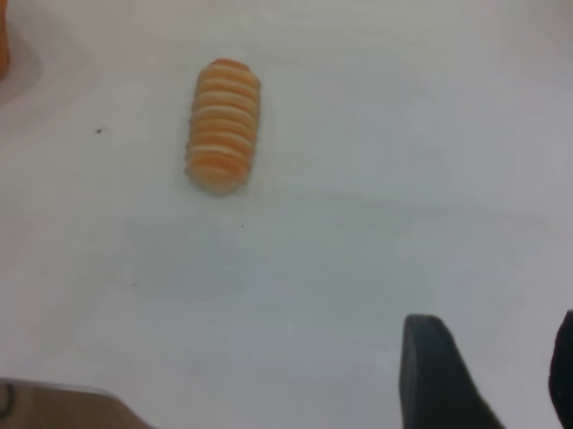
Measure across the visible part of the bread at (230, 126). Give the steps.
Physical size ≈ 6.3 cm
Edges: (190, 122), (257, 130)
Apparent size = √((257 − 190)² + (130 − 122)²) = 67 px
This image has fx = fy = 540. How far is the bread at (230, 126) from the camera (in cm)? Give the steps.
Depth = focal length × physical size / apparent size = 540 × 6.3 / 67 = 50.8 cm
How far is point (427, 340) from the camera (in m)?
0.109
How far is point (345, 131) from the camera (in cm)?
54.4
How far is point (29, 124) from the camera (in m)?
0.542
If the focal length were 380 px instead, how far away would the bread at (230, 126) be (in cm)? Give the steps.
Depth = focal length × physical size / apparent size = 380 × 6.3 / 67 = 35.7 cm
